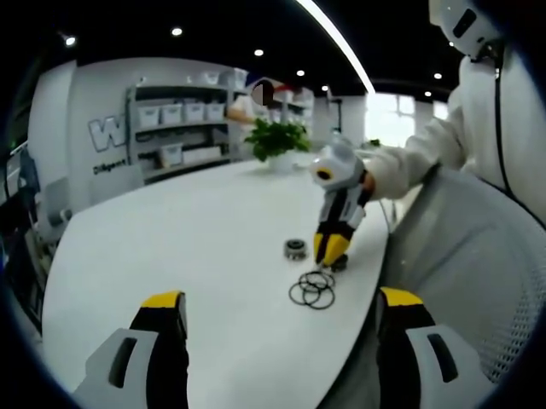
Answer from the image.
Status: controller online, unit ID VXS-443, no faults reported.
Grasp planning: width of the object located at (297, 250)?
4 centimeters
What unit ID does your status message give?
VXS-443
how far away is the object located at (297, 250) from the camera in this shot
30 centimeters
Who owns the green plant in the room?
I can't tell who owns the plant from this photo.
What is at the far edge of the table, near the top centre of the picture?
It's a leafy green plant in a pot.
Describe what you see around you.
A large white table fills the middle of the view, with a few small dark items and some black rings on it, and another gripper with yellow tips reaching down to them. Behind the table are a green plant and shelves holding white bins, under a dark ceiling with bright lights. A person in light-coloured clothing is on the right.
